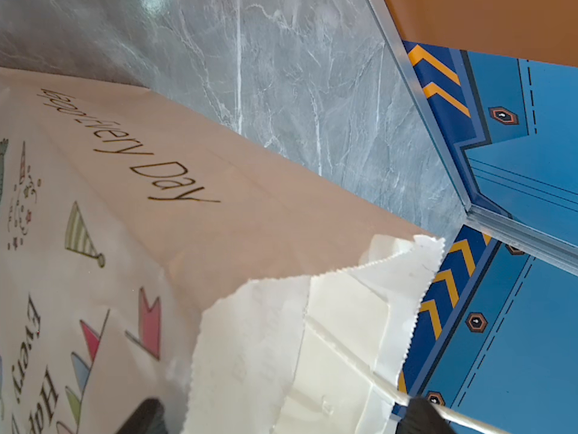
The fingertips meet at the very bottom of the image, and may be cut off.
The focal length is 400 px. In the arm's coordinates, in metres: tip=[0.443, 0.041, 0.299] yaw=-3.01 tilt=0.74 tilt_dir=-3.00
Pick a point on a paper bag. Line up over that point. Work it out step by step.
Paper bag: at (138, 213)
Where the gripper would land: (13, 123)
Error right in the image ~ -0.002 m
Error up in the image ~ 0.024 m (measured in the arm's xy plane; from this camera angle, the point appears below the landing spot)
Image right, in the arm's axes = (cos(yaw), sin(yaw)) = (cos(-3.01), sin(-3.01)) = (-0.991, -0.131)
Image up, in the arm's axes = (-sin(yaw), cos(yaw)) = (0.131, -0.991)
Move = error right * image right + error up * image up = -0.002 * (-0.991, -0.131) + 0.024 * (0.131, -0.991) = (0.005, -0.024) m
Target = tip + move = (0.443, 0.041) + (0.005, -0.024) = (0.448, 0.017) m
Length of the move = sqrt(0.005**2 + (-0.024)**2) = 0.025 m
Lined up before moving (within 0.02 m)? 0.025 >= 0.02, so no
